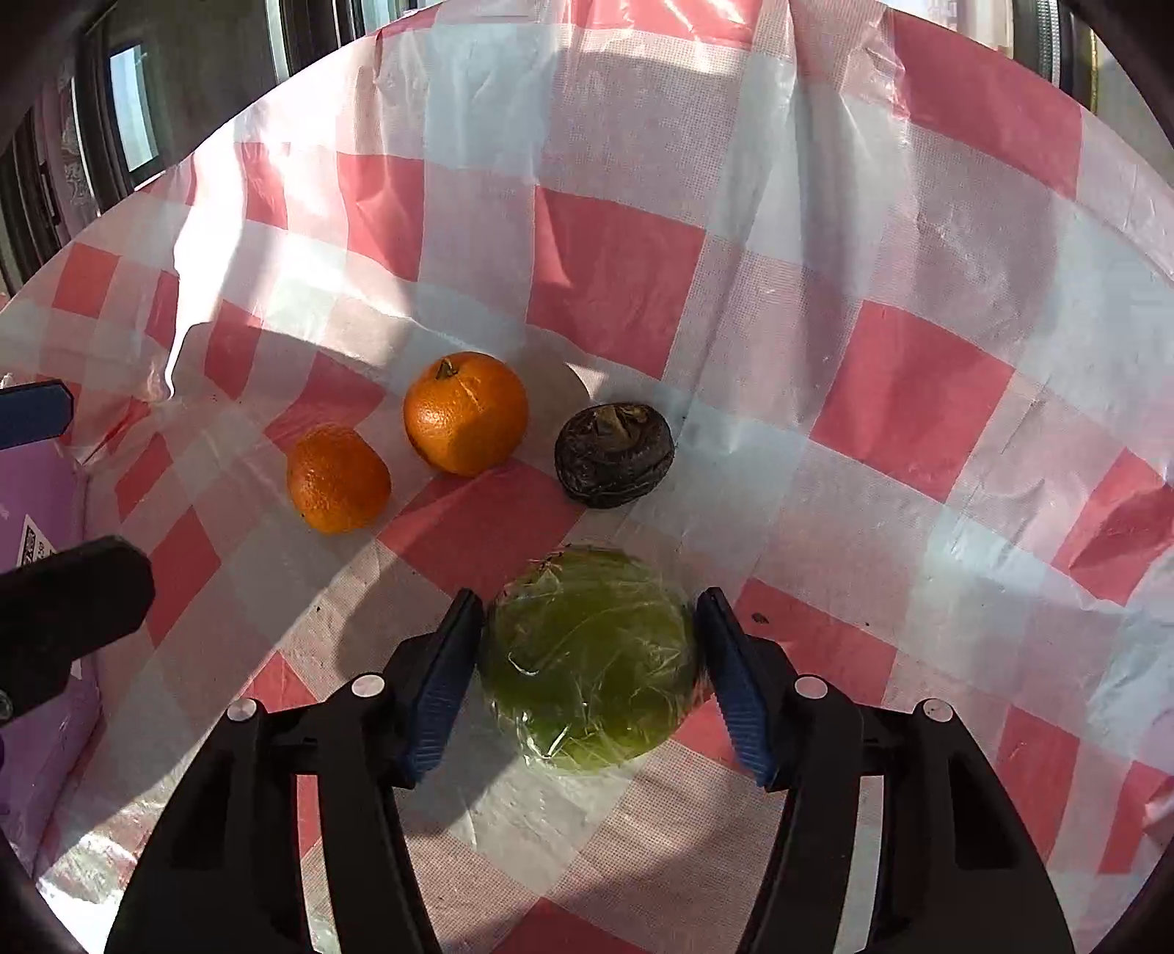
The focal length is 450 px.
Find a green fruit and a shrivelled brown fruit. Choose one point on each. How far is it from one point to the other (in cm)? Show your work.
Green fruit: at (588, 650), depth ≈ 8.4 cm
Shrivelled brown fruit: at (613, 452), depth ≈ 14.0 cm
Offset across the image ≈ 4.3 cm
Depth offset = 14.0 - 8.4 = 5.6 cm
Total distance = √(offset across the image² + depth offset²) = √(4.3² + 5.6²) = 7.1 cm
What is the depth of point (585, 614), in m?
0.088
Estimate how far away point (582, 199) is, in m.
0.118
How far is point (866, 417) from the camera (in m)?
0.123
